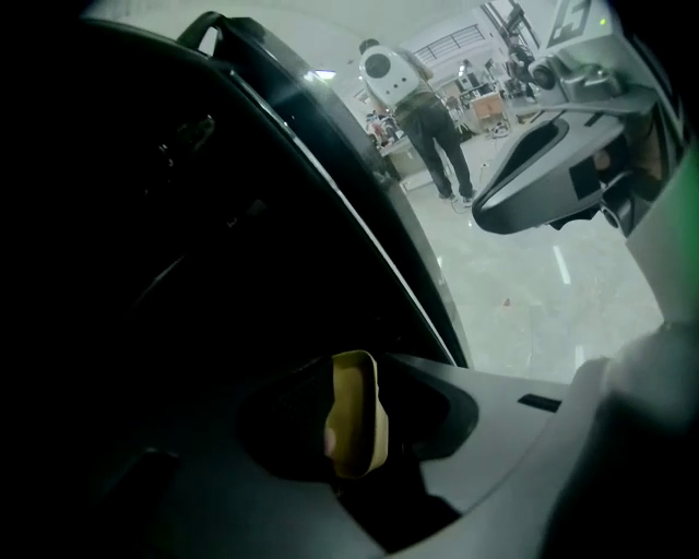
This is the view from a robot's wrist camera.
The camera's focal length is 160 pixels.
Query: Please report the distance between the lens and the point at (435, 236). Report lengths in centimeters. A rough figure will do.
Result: Approx. 129 centimeters.
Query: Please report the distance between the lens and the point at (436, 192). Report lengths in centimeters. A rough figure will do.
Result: Approx. 179 centimeters.
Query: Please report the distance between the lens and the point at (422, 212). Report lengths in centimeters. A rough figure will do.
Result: Approx. 169 centimeters.
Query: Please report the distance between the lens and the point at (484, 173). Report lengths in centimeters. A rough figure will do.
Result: Approx. 136 centimeters.
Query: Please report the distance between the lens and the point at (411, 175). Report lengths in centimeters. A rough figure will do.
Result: Approx. 210 centimeters.
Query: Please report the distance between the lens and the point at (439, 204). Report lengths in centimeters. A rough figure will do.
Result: Approx. 156 centimeters.
